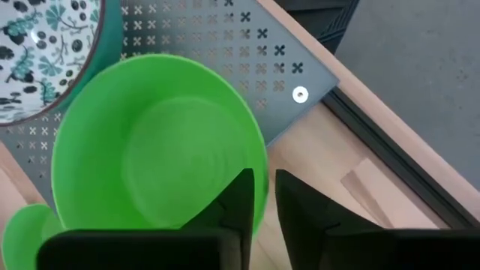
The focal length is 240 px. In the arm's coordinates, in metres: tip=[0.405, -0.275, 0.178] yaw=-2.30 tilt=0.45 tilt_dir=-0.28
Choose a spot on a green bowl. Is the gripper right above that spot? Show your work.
Green bowl: pixel (160, 139)
Going straight down, the gripper lands at: (282, 160)
Offset right in the image ≈ -0.071 m
Offset up in the image ≈ 0.020 m
Image right, in the arm's axes = (cos(yaw), sin(yaw)) = (cos(-2.30), sin(-2.30)) = (-0.666, -0.746)
Image up, in the arm's axes = (-sin(yaw), cos(yaw)) = (0.746, -0.666)
Move = offset right · image right + offset up · image up = -0.071 · (-0.666, -0.746) + 0.020 · (0.746, -0.666) = (0.062, 0.040) m
Target = tip + move = (0.405, -0.275) + (0.062, 0.040) = (0.467, -0.235) m
Length of the move = √(0.062² + 0.040²) = 0.074 m
Lined up (within 0.02 m)? 0.074 ≥ 0.02, so no
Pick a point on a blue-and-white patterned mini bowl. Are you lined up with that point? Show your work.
Blue-and-white patterned mini bowl: pixel (52, 29)
Going straight down, the gripper lands at: (282, 160)
Offset right in the image ≈ -0.157 m
Offset up in the image ≈ 0.099 m
Image right, in the arm's axes = (cos(yaw), sin(yaw)) = (cos(-2.30), sin(-2.30)) = (-0.666, -0.746)
Image up, in the arm's axes = (-sin(yaw), cos(yaw)) = (0.746, -0.666)
Move = offset right · image right + offset up · image up = -0.157 · (-0.666, -0.746) + 0.099 · (0.746, -0.666) = (0.178, 0.051) m
Target = tip + move = (0.405, -0.275) + (0.178, 0.051) = (0.583, -0.224) m
Length of the move = √(0.178² + 0.051²) = 0.185 m
Lined up (within 0.02 m)? 0.185 ≥ 0.02, so no
